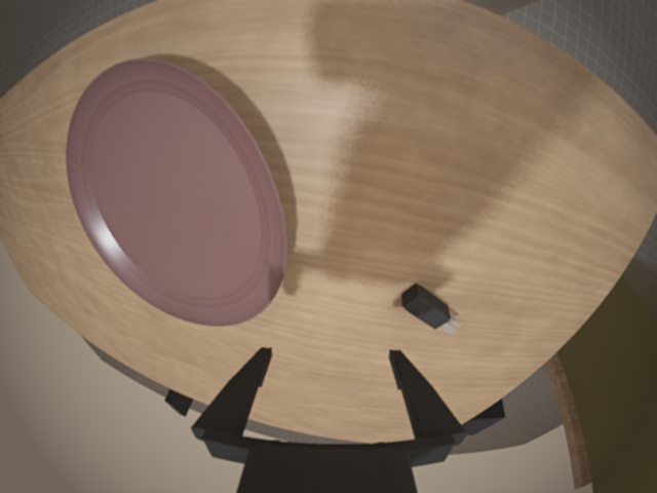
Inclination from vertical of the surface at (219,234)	90 deg
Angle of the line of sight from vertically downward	36 deg
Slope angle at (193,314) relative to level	39 deg
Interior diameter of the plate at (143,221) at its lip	19.6 cm
